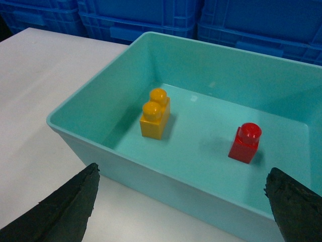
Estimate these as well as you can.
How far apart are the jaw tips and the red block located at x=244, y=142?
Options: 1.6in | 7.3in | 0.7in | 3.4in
7.3in
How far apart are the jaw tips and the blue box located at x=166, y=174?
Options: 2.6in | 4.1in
2.6in
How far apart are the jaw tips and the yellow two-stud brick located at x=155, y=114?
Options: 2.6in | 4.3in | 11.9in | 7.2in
7.2in
